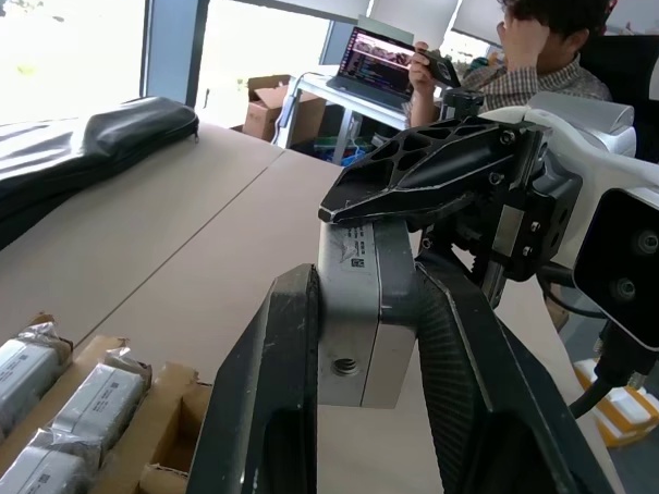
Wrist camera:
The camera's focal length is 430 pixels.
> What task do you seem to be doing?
I seem to be moving grey metallic blocks into or out of a divided cardboard box on the table.
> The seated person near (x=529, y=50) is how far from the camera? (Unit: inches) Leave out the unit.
34.3
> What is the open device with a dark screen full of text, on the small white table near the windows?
A laptop.
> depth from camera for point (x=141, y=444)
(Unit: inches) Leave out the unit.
7.4
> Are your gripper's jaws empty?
No, they're holding something.
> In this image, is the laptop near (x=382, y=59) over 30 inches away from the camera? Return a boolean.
True
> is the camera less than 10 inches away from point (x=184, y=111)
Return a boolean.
False
